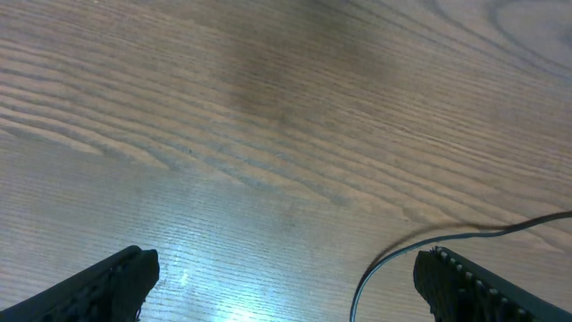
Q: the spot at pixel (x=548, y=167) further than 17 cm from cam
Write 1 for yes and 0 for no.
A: 1
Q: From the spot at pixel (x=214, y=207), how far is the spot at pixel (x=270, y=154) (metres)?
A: I get 0.074 m.
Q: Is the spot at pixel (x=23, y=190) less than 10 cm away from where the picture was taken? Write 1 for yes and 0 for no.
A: 0
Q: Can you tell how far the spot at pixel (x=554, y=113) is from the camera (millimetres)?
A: Its depth is about 333 mm.
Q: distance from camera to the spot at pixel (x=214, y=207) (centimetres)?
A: It's 28.0 cm away.
